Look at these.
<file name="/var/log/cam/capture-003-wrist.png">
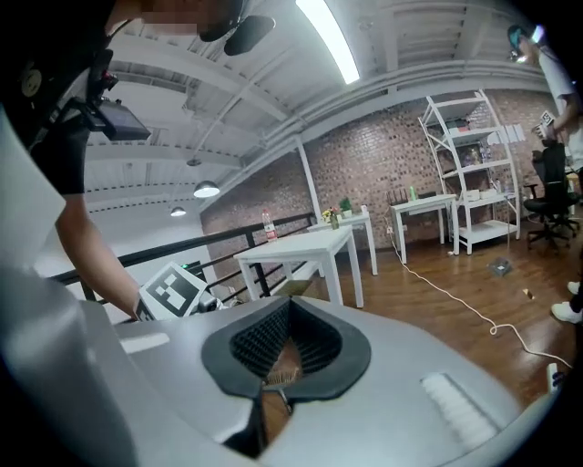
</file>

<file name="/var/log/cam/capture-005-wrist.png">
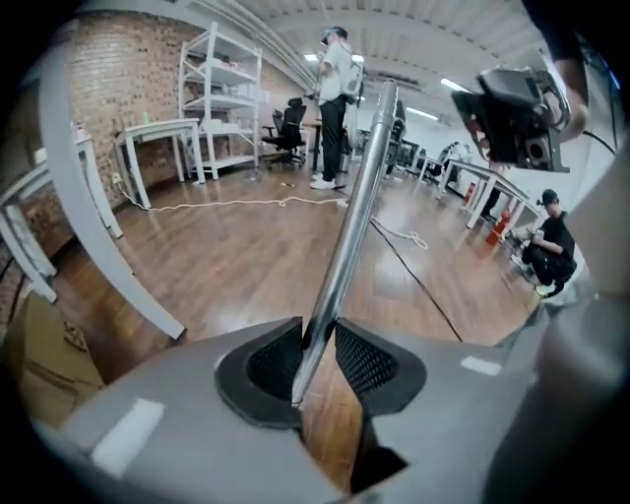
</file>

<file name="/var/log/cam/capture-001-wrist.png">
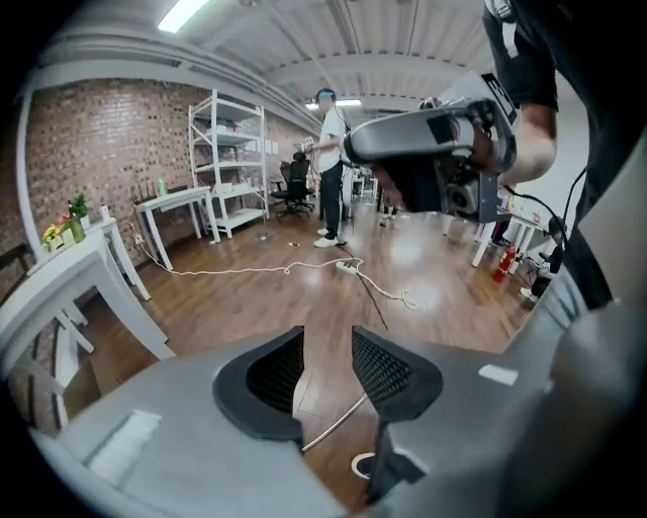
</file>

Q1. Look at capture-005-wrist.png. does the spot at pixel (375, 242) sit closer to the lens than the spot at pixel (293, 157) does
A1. yes

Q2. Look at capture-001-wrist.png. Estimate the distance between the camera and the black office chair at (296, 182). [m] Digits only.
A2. 2.32

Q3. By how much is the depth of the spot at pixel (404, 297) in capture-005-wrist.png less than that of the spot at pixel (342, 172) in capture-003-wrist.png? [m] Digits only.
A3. 1.70

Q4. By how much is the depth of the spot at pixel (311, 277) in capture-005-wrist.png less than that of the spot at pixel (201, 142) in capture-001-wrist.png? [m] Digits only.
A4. 0.91

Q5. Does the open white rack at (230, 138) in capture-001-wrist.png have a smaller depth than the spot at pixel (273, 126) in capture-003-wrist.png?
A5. yes

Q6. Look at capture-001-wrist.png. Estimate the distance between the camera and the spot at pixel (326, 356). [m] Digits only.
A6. 0.70

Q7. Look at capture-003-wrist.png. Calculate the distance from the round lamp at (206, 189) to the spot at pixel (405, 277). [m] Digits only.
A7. 3.26

